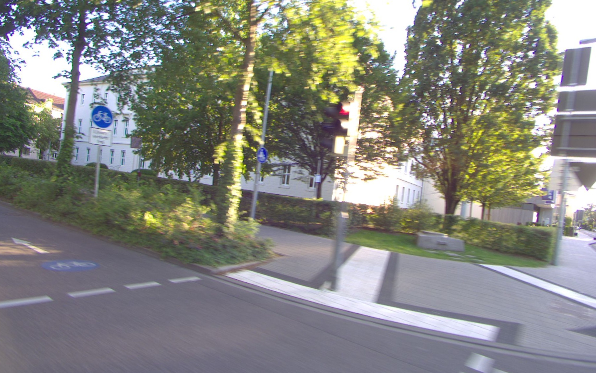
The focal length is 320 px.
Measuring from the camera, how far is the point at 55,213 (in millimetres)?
8770

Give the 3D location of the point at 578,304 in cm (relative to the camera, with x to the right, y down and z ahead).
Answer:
(606, 245, 696)

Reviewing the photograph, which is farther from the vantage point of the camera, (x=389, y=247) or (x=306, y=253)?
(x=389, y=247)

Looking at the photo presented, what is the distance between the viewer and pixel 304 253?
27.5 ft

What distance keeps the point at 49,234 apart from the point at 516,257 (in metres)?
15.9

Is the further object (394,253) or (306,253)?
(394,253)

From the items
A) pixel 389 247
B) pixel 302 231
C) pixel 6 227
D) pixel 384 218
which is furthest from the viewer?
pixel 384 218

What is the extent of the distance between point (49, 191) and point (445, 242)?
13.4 m

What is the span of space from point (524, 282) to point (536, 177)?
24.4 m

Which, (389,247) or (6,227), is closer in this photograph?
(6,227)

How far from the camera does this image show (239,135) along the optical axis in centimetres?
686

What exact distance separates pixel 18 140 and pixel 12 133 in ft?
3.31

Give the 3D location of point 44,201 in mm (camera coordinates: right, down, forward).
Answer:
(-7595, 442, 9699)

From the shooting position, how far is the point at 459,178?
58.5ft

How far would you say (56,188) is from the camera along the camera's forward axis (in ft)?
32.2

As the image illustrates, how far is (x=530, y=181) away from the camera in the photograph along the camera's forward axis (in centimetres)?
2633

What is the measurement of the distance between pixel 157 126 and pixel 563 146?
54.7ft

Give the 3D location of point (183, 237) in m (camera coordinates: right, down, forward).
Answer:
(-2.38, 1.03, 6.73)

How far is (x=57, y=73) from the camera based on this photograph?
9.46 meters

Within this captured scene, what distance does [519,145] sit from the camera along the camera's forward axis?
1571 centimetres

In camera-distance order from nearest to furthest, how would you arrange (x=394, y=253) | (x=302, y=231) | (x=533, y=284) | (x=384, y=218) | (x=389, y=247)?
(x=533, y=284) → (x=394, y=253) → (x=389, y=247) → (x=302, y=231) → (x=384, y=218)

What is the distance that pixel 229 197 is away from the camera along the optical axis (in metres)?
6.68

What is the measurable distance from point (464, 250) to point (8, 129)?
4917 cm
